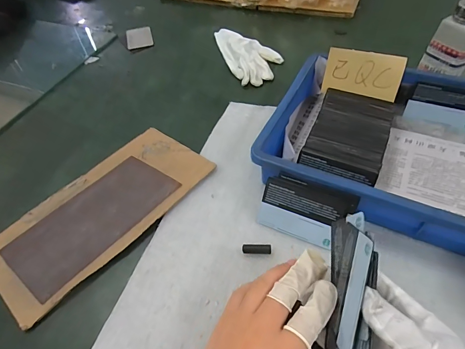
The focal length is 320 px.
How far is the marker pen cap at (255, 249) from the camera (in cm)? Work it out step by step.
Opposite edges: (241, 249), (271, 249)
True span ≈ 3.2 cm
Apparent span = 271 - 241 = 30 px
Depth = focal length × true span / apparent span = 320 × 3.2 / 30 = 34.1 cm
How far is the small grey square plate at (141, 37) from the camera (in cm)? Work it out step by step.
Opposite edges: (126, 41), (152, 36)
True span ≈ 5.8 cm
Apparent span = √((152 - 126)² + (41 - 36)²) = 26 px
Depth = focal length × true span / apparent span = 320 × 5.8 / 26 = 71.4 cm
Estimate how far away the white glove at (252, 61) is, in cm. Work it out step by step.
Opposite edges: (216, 43), (274, 76)
True span ≈ 12.8 cm
Apparent span = √((274 - 216)² + (76 - 43)²) = 67 px
Depth = focal length × true span / apparent span = 320 × 12.8 / 67 = 61.1 cm
